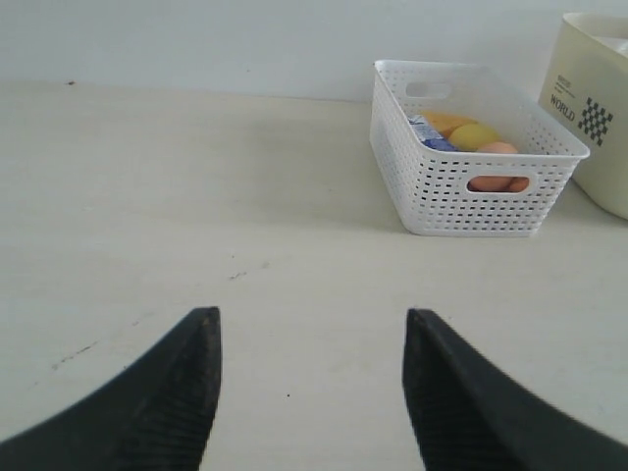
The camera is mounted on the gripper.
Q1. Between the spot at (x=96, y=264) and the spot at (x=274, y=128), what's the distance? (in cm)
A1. 28.2cm

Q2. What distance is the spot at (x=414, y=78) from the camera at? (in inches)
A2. 22.0in

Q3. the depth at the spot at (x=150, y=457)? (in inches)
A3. 2.8in

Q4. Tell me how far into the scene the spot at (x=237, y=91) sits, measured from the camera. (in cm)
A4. 65.4cm

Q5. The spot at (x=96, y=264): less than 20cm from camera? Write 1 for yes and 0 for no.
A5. 0

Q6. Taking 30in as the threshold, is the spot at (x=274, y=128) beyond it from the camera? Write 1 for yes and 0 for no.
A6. 0

